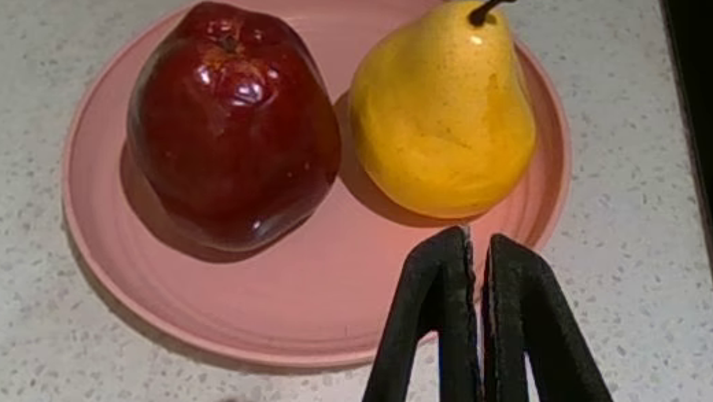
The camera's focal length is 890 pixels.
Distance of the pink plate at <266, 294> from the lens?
Approximately 343 millimetres
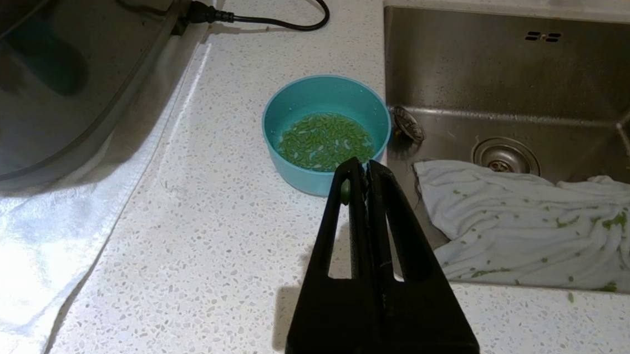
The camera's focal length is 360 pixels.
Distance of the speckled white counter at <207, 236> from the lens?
Approximately 300 millimetres
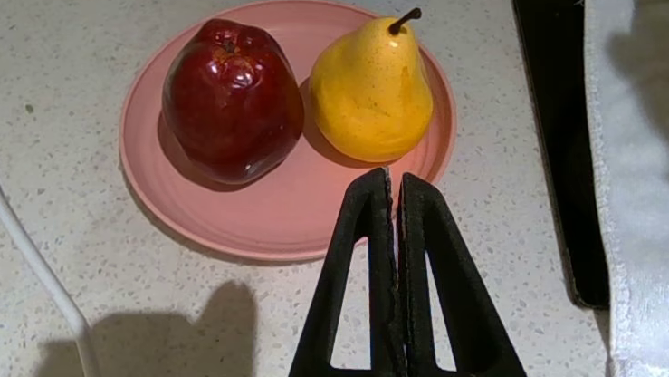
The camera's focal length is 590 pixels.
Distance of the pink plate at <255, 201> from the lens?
Approximately 345 millimetres
